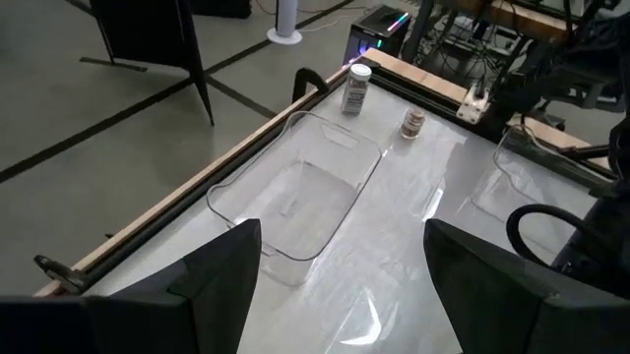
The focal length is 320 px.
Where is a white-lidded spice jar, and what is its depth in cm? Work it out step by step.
Position in the image: (357, 83)
Edge pixels: (349, 114), (362, 64)
Apparent size = √((362 - 349)² + (114 - 64)²) = 52 px
Actual size ≈ 11.4 cm
Depth = focal length · actual size / apparent size = 320 · 11.4 / 52 = 70.2 cm
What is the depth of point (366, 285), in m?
0.479
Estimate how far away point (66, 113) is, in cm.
186.4
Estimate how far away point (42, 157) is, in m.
1.638
